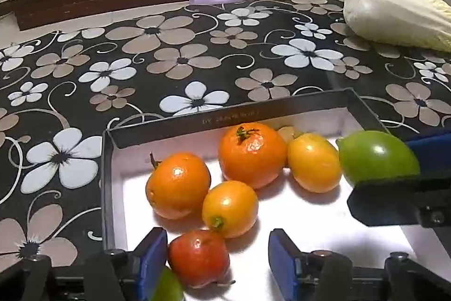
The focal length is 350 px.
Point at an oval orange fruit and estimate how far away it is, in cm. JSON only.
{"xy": [229, 209], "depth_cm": 18.1}
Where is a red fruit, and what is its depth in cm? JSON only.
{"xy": [198, 259], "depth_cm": 16.3}
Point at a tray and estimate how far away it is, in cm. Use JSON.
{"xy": [144, 143], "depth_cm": 22.2}
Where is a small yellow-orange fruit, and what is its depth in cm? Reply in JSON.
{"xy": [314, 163], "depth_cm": 20.3}
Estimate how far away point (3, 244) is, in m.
0.197
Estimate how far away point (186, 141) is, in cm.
22.9
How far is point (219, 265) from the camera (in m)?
0.166
